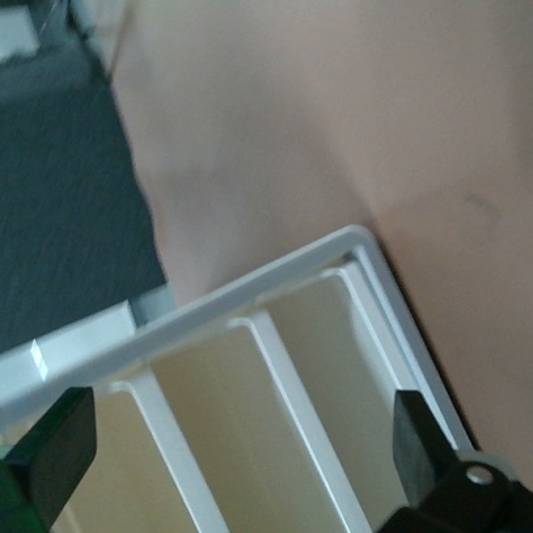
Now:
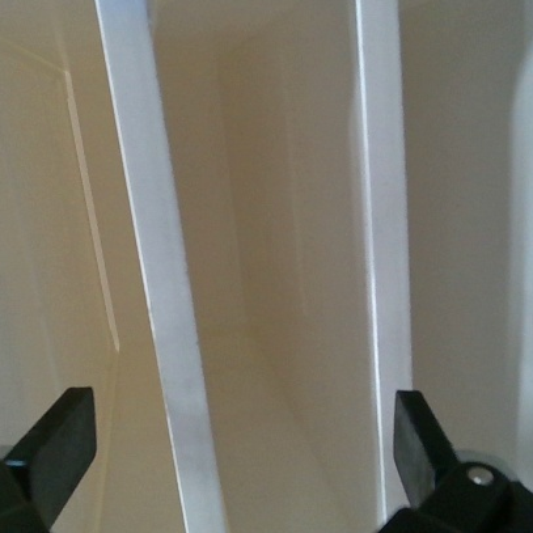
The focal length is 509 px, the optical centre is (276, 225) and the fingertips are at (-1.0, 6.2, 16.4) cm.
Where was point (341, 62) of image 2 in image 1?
[259, 368]
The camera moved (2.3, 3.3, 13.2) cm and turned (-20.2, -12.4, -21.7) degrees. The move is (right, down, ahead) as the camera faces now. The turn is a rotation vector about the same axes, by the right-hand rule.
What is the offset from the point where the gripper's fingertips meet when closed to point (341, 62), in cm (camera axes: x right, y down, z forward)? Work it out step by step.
Match in image 1: (259, 368)
Lens distortion: small
Corrected for the turn = (259, 368) rotated by (20.2, 12.4, 21.7) degrees = (350, 194)
Disparity in y = 194 - 62 = 132 px
Pixels from centre = 194 - 225 = -31 px
Depth = (focal length * move down - pixels from centre * move ahead) / disparity = (509 * 3.3 - (-31) * 13.2) / 132 = (1679.7 - (-409.2)) / 132 = 2088.9 / 132 = 15.8 cm
Right of the camera = (x - centre x) * depth / focal length = (341 - 276) * 15.8 / 509 = 2.0 cm
Down from the camera = (y - centre y) * depth / focal length = (62 - 225) * 15.8 / 509 = -5.1 cm
Offset = (right, down, depth) - fingertips = (2.0, -5.1, 15.8) - (-1.0, 6.2, 16.4) = (3.0, -11.3, -0.6) cm
Between the fingers? no
